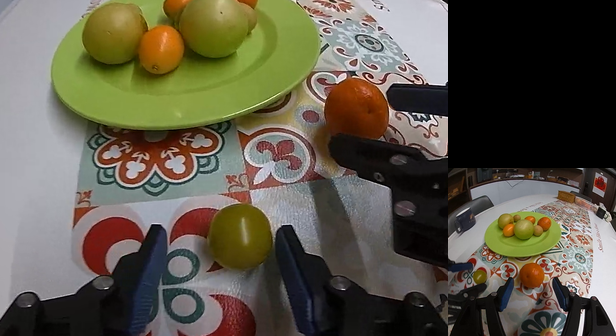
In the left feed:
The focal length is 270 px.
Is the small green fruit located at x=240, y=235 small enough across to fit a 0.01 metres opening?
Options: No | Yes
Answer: No
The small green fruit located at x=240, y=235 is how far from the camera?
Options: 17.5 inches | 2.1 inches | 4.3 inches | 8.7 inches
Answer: 4.3 inches
